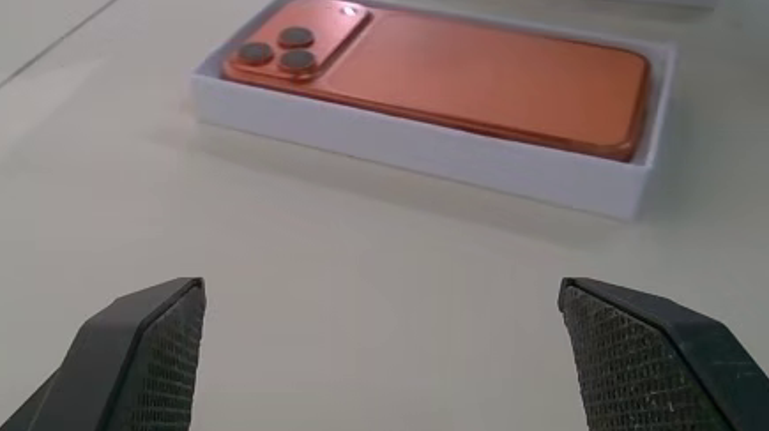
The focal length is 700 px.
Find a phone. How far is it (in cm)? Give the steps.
Pixel: (411, 64)
Edges: (249, 34), (645, 109)
Span in the image = √((645 - 249)² + (109 - 34)²) = 403 px
True span ≈ 16.1 cm
Depth = focal length × true span / span in the image = 700 × 16.1 / 403 = 28.0 cm
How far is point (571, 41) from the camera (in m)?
0.285
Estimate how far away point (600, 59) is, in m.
0.272
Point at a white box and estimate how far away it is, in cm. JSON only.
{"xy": [568, 179], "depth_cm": 23.8}
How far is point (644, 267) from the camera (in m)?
0.227
